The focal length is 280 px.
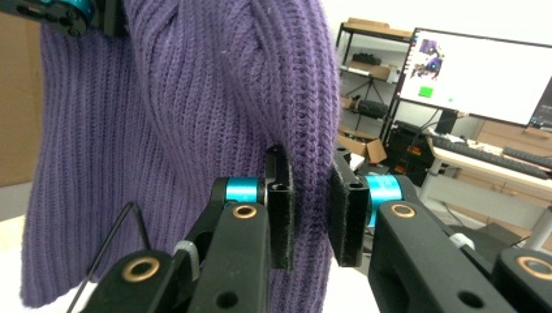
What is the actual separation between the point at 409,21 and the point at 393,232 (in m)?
3.07

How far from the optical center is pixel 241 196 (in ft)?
0.28

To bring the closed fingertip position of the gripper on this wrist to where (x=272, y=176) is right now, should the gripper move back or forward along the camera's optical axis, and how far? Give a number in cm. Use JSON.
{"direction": "back", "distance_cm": 2.4}

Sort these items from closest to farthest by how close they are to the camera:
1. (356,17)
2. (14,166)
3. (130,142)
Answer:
(130,142)
(14,166)
(356,17)

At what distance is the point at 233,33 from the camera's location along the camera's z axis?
0.10m

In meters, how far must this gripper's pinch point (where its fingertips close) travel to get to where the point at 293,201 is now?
0.03

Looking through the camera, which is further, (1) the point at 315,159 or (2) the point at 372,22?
(2) the point at 372,22

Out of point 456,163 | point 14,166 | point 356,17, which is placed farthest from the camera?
point 356,17

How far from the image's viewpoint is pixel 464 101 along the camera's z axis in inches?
54.44

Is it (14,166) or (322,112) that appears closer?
(322,112)

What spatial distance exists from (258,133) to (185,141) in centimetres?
4.4

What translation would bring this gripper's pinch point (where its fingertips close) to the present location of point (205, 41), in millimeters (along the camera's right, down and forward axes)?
(-39, -57, 7)

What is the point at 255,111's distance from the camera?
103 mm

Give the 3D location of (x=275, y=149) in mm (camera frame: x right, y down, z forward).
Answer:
(0, -3, 100)

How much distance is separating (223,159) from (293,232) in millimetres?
47

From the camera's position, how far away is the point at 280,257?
0.292 ft

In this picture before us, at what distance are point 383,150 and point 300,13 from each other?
8.988 ft

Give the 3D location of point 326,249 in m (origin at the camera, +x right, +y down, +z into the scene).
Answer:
(0.018, 0.034, 0.102)

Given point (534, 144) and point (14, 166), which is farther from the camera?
point (534, 144)

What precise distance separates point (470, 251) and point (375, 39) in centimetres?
322.6

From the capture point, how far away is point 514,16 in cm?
215.7

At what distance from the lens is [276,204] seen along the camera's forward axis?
0.267 ft

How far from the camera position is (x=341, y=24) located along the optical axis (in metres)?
2.82

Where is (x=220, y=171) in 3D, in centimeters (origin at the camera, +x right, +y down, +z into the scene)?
(-2.5, 0.7, 12.7)

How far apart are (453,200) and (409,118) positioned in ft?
4.48

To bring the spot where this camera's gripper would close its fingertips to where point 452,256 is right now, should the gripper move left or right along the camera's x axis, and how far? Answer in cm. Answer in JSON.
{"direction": "right", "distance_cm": 2.6}

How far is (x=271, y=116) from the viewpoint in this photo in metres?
0.10
